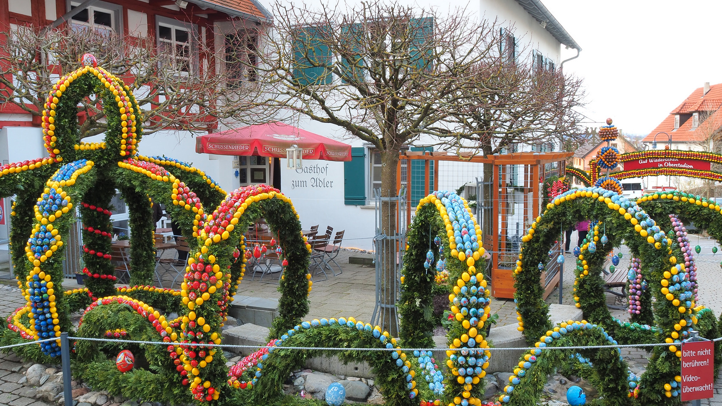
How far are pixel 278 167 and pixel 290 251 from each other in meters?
10.2

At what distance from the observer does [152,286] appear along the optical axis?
7.06m

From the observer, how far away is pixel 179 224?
537cm

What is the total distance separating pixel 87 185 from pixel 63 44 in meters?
5.04

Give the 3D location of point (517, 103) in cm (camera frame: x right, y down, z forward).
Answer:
(211, -135, 788)

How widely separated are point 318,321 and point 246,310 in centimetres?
282

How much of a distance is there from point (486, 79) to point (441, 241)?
10.7 feet

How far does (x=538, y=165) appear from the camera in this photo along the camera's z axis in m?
8.41

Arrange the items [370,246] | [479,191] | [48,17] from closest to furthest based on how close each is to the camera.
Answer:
1. [479,191]
2. [48,17]
3. [370,246]

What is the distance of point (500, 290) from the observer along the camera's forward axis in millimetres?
8666

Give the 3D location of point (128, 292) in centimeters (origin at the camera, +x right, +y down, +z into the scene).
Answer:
(-274, 105, 686)

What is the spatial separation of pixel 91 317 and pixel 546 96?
741 centimetres

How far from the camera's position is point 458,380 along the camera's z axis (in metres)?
4.05

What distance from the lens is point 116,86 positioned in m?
5.78

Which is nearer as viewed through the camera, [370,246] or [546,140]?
[546,140]

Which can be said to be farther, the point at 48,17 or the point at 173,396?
the point at 48,17

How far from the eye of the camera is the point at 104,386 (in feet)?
16.7

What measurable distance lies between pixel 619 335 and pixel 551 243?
122 cm

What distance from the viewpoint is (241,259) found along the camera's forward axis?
6391 millimetres

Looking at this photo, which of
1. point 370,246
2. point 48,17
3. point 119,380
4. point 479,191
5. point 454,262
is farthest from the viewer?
point 370,246

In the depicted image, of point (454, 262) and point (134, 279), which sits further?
point (134, 279)

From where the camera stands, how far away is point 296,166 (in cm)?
1025

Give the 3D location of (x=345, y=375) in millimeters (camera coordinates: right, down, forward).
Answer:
(-156, 1738, 5845)
